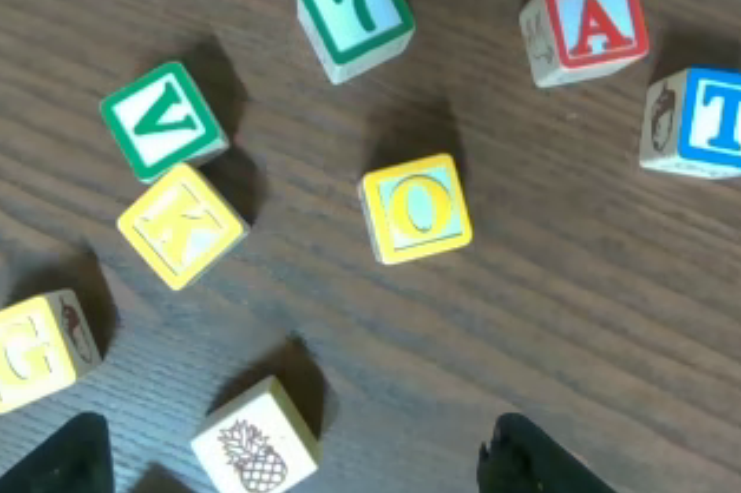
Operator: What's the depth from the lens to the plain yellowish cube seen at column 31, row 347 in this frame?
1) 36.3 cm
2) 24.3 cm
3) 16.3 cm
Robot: 2)
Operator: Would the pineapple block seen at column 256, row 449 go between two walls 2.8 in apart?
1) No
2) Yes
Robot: 2)
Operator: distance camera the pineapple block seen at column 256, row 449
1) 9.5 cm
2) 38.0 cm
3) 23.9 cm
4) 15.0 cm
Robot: 3)
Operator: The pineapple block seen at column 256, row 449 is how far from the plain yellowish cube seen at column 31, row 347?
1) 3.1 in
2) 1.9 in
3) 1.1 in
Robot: 1)
